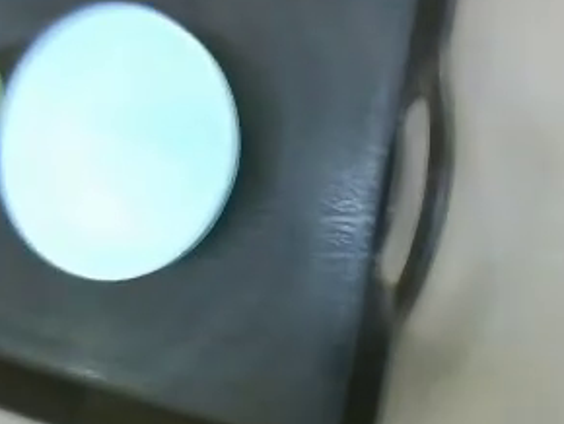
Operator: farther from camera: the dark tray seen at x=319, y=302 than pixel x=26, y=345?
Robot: no
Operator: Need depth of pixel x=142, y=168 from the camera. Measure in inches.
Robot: roughly 11.3 in
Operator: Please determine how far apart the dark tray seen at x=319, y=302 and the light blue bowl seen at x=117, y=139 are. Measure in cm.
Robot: roughly 11.6 cm
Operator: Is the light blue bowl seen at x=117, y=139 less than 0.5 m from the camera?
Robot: yes
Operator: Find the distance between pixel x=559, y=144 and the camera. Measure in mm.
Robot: roughly 290 mm
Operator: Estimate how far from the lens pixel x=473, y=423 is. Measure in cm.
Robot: roughly 30.4 cm
